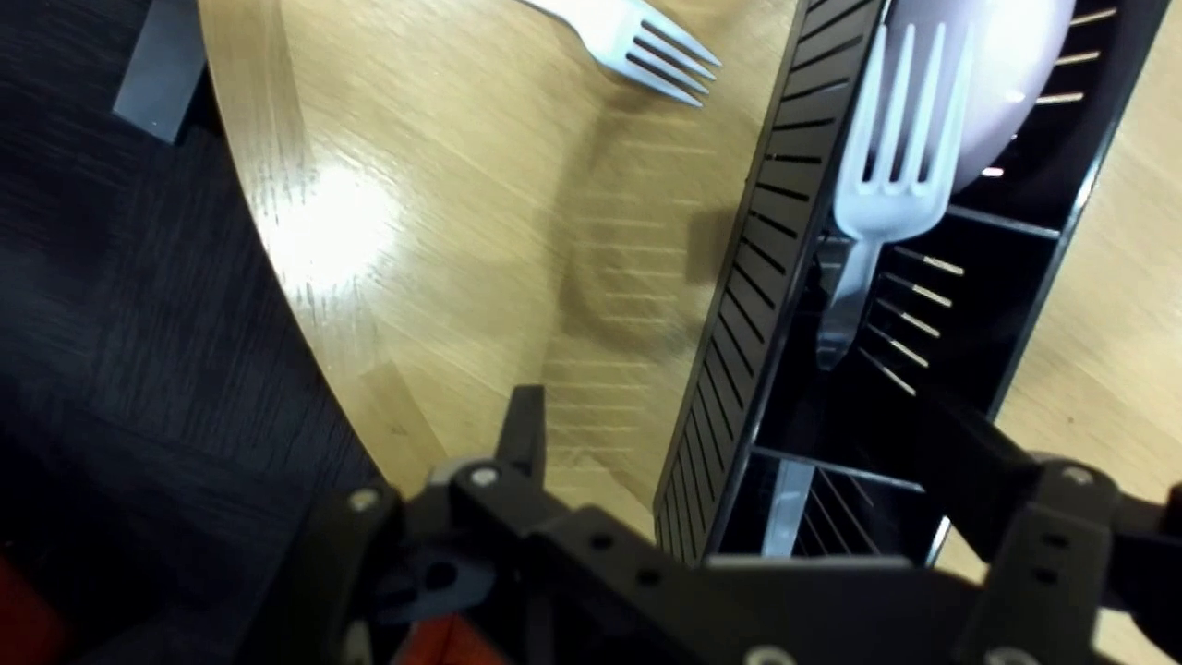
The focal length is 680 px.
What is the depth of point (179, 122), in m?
0.699
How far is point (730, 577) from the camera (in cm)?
9.0
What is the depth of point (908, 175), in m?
0.171
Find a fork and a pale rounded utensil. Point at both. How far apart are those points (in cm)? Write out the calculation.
Fork: pixel (888, 211), depth ≈ 17.5 cm
Pale rounded utensil: pixel (1016, 77), depth ≈ 17.7 cm
Difference in the image plane ≈ 4.9 cm
Depth difference = 17.7 - 17.5 = 0.2 cm
Straight-line distance = sqrt(difference in the image plane^2 + depth difference^2) = sqrt(4.9^2 + 0.2^2) = 4.9 cm
